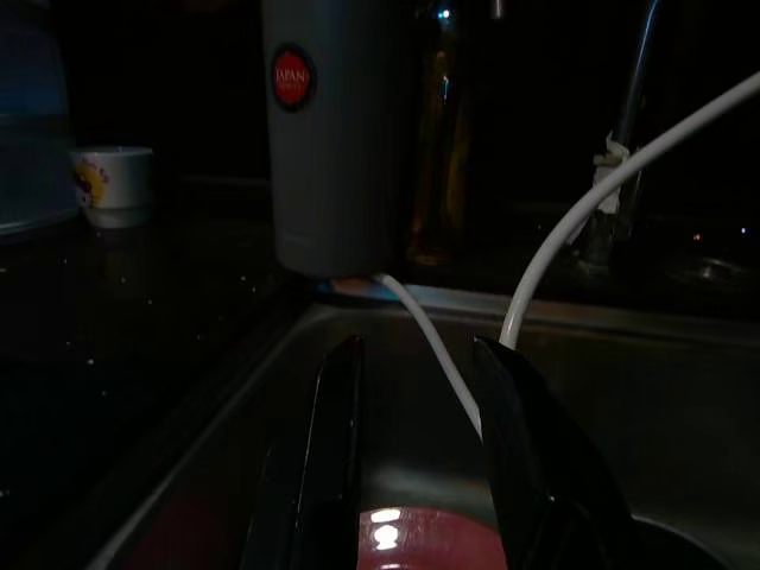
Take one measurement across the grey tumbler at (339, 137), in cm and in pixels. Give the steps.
Actual size ~ 12.1 cm
Endpoints: (270, 139), (411, 135)
Size in the image = sqrt((411 - 270)**2 + (139 - 135)**2) = 141 px
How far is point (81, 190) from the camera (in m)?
0.524
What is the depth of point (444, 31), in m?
0.393
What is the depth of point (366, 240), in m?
0.423
